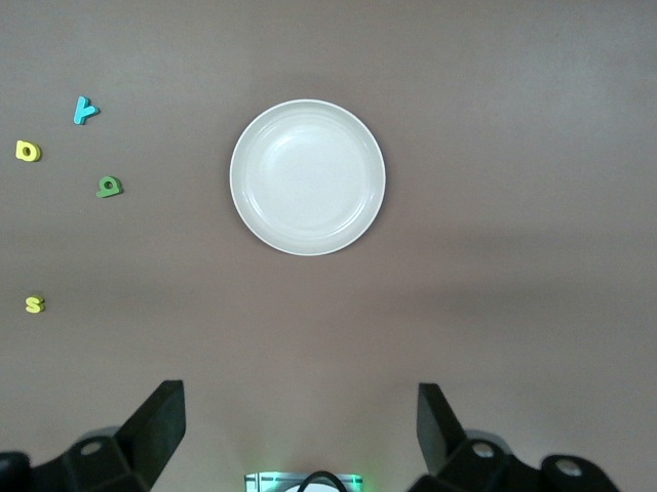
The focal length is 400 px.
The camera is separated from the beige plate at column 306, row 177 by 525 mm.
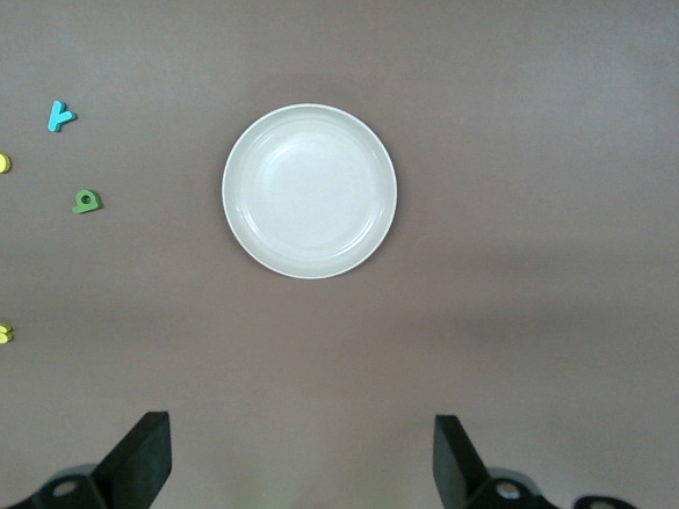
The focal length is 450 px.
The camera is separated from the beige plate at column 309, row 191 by 530 mm.
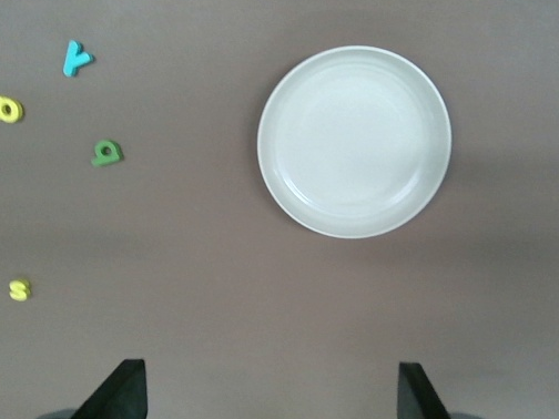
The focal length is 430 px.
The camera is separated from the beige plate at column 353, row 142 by 456 mm.
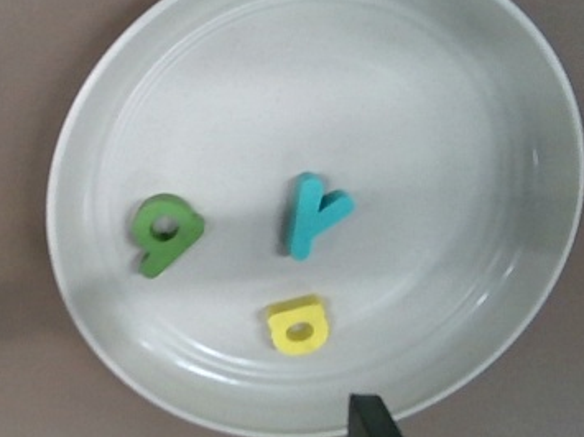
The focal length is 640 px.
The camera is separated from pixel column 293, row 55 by 228 mm.
